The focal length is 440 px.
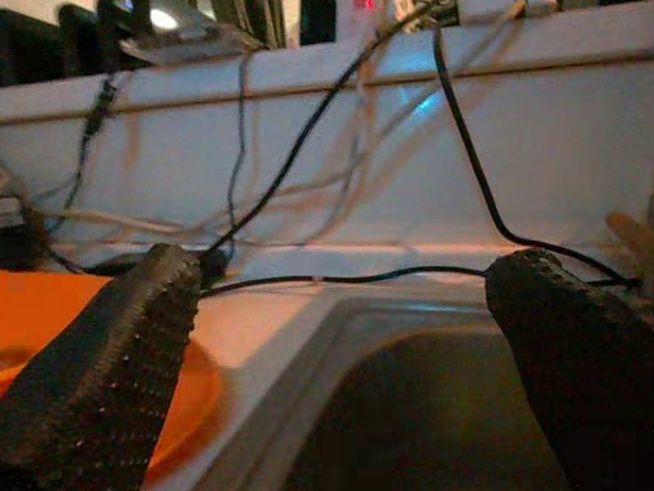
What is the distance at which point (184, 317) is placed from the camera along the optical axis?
3.41 inches

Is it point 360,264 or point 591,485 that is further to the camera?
point 360,264

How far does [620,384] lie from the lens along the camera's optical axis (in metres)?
0.065

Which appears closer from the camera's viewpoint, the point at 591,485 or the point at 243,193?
the point at 591,485

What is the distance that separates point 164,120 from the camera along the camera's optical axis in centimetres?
46.7

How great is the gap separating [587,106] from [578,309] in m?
0.357

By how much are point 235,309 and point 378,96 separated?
0.232 meters

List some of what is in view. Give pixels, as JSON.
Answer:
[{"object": "thin black cable", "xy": [409, 272]}]

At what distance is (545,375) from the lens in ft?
0.267

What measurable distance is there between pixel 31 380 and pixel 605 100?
422 millimetres

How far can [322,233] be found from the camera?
1.508 ft

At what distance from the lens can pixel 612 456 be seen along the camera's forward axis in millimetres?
67

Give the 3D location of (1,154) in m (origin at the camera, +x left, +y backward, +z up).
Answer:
(0.425, -0.562, 0.120)

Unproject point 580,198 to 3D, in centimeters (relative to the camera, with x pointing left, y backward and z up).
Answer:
(-22.1, -38.0, 4.1)

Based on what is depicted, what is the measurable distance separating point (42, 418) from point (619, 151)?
16.86 inches

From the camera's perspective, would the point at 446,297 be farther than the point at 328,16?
No

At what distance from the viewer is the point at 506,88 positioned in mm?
369

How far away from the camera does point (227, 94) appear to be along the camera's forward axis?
1.422 ft
